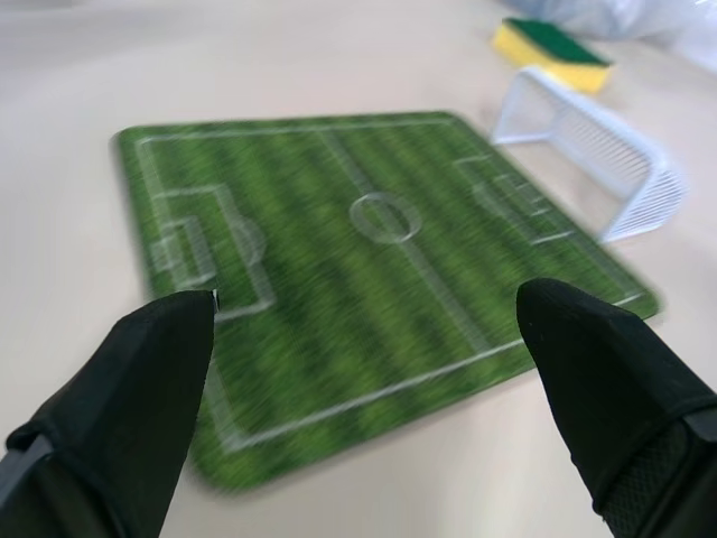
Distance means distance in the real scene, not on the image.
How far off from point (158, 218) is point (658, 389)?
190mm

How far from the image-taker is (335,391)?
0.503 feet

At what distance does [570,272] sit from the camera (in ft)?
0.736

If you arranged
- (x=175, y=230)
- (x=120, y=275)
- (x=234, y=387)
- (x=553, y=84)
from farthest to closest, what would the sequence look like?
1. (x=553, y=84)
2. (x=175, y=230)
3. (x=120, y=275)
4. (x=234, y=387)

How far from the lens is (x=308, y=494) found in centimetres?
12.9

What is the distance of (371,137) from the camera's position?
282mm

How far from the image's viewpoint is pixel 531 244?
0.771 ft

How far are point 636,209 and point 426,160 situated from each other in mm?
120

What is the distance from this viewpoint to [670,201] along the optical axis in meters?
0.242

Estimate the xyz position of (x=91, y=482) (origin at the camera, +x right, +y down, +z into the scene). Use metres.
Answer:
(-0.034, 0.028, 0.057)

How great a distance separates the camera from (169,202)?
0.669ft

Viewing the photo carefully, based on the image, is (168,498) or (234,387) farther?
(234,387)

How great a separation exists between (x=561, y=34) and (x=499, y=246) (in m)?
0.358

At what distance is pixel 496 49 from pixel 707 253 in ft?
1.005

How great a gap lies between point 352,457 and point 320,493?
0.015 m

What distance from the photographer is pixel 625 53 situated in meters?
0.569

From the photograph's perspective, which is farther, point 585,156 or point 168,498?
point 585,156

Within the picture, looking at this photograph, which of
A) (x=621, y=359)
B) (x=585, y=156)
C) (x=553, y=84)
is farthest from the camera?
(x=585, y=156)

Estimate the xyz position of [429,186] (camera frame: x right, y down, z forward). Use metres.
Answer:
(0.045, -0.047, 0.255)

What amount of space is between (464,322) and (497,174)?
0.434ft

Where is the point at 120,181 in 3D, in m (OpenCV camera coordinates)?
(-0.111, -0.041, 0.209)

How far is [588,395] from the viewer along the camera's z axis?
7.5 cm

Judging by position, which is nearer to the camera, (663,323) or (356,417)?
(356,417)
